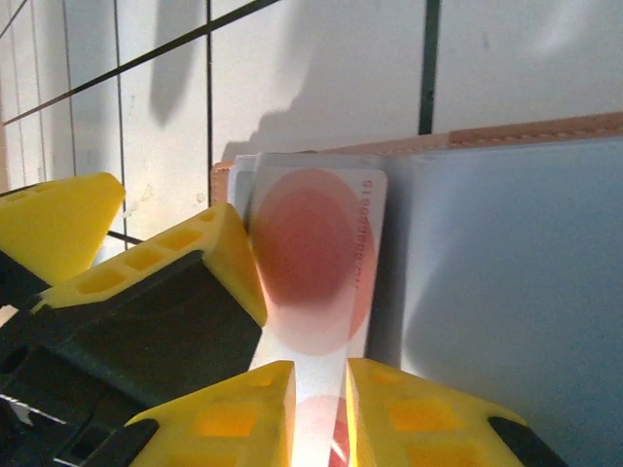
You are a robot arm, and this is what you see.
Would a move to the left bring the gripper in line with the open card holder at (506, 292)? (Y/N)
N
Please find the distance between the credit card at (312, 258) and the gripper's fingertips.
3.3 centimeters
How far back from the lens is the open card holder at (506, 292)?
7.9 centimeters
